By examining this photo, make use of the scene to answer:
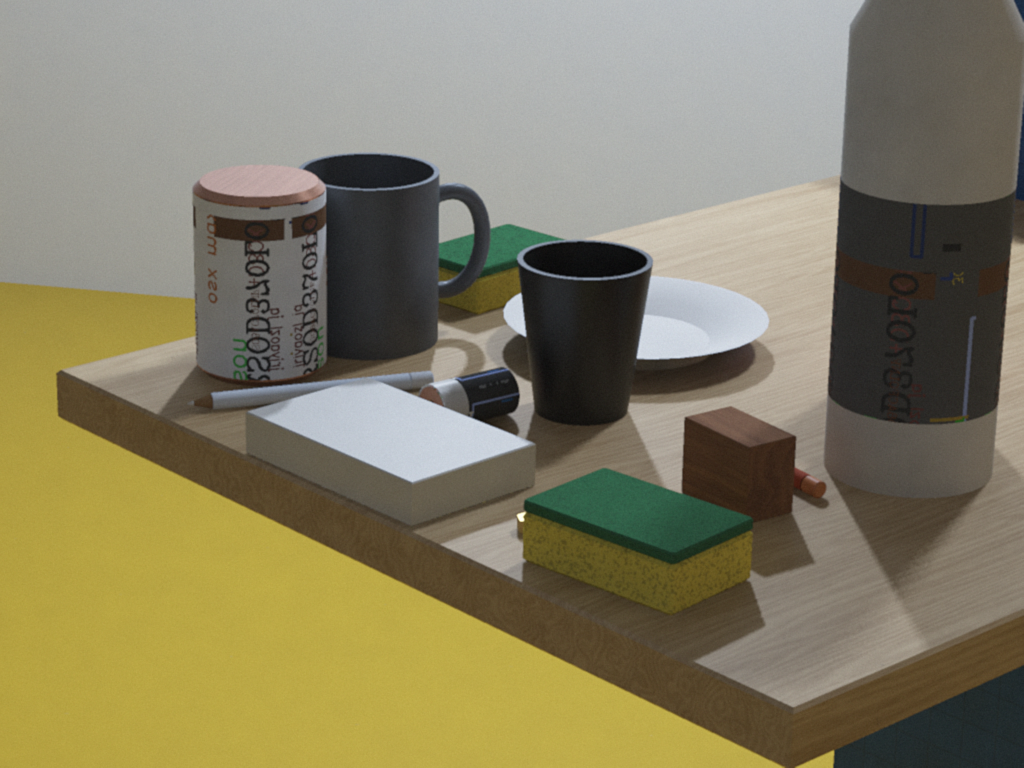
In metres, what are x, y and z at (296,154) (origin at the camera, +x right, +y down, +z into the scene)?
(-0.320, -0.340, 4.105)

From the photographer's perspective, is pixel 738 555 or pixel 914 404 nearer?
pixel 738 555

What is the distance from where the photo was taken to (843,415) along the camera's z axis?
141.7cm

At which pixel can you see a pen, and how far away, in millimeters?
[302,390], 1522 millimeters

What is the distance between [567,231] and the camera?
4.05 metres

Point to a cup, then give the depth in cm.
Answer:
[583,326], 147.1 cm

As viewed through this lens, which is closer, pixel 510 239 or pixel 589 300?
pixel 589 300

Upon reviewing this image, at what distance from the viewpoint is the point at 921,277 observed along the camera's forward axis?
1369mm

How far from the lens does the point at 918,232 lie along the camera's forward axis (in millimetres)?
1362

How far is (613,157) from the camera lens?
13.130 feet

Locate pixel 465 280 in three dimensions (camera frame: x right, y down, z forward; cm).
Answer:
(-2.8, -6.1, 164.1)

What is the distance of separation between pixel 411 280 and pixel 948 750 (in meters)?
0.73

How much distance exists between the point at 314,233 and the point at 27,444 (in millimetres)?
2164

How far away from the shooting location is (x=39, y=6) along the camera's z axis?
411.4cm

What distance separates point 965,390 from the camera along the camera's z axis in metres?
1.39

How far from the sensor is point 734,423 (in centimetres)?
138.7

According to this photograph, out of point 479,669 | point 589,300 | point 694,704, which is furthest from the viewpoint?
point 479,669

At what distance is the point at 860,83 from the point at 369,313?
0.35 metres

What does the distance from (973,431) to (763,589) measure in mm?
175
